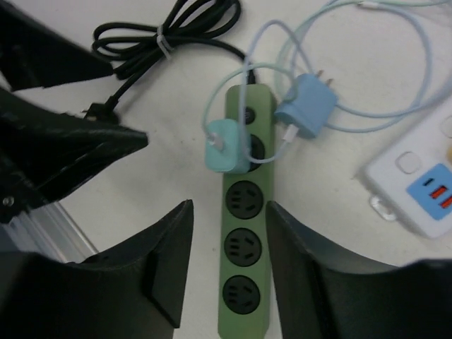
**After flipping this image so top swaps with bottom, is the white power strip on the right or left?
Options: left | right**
right

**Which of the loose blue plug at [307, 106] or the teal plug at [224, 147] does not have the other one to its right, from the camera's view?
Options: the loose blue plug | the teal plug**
the loose blue plug

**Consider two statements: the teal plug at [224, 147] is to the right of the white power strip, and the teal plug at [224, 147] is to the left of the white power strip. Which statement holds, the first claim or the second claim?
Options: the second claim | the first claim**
the second claim

